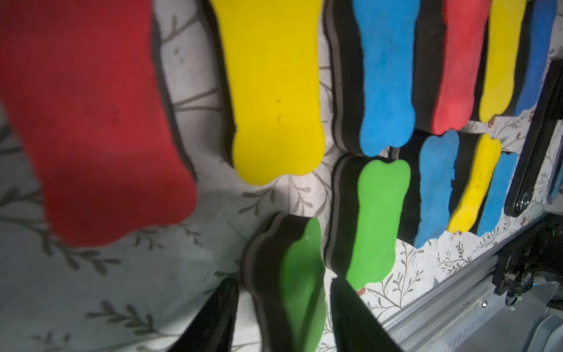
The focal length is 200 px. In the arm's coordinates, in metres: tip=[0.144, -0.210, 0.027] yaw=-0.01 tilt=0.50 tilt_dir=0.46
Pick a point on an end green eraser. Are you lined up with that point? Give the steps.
End green eraser: pixel (302, 258)
Going straight down, the gripper lands at: (281, 287)
Offset right in the picture ≈ 0.005 m
Offset up in the picture ≈ 0.020 m
Picture right, in the arm's axes = (cos(yaw), sin(yaw)) = (cos(-0.01), sin(-0.01)) = (1.000, -0.010)
Picture up, in the arm's axes = (-sin(yaw), cos(yaw)) = (0.010, 1.000)
Move = offset right * picture right + offset up * picture up = 0.005 * (1.000, -0.010) + 0.020 * (0.010, 1.000) = (0.005, 0.020) m
Goal = tip + move = (0.144, -0.210) + (0.005, 0.020) = (0.149, -0.190) m
Length of the move = sqrt(0.005^2 + 0.020^2) = 0.021 m
Lined up (within 0.02 m)? 0.021 >= 0.02, so no
